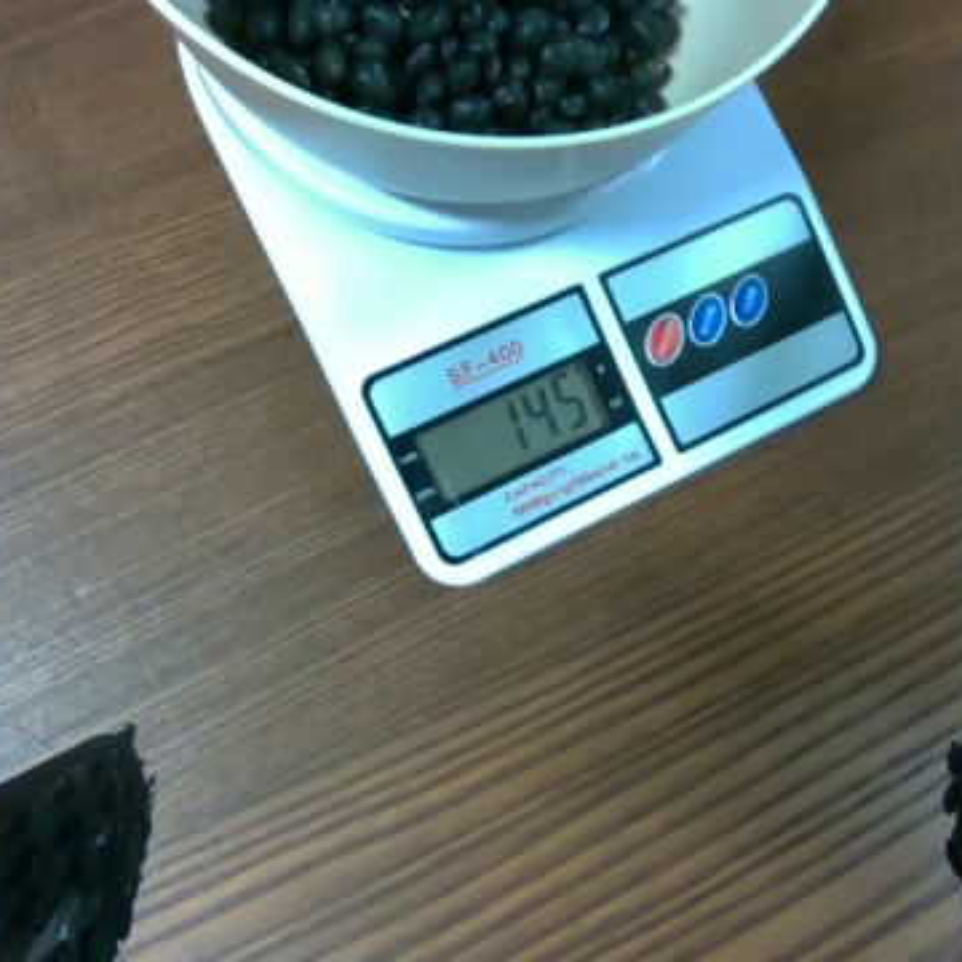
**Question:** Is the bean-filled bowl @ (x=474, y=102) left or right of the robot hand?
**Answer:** left

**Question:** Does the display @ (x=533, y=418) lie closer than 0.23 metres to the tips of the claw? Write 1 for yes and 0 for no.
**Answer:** 1

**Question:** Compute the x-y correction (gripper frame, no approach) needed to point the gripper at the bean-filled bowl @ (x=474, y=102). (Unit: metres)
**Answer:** left 0.022 metres / up 0.063 metres

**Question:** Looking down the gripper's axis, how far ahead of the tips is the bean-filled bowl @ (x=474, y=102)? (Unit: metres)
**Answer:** about 0.154 metres

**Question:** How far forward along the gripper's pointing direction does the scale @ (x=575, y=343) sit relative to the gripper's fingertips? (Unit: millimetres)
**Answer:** about 165 millimetres

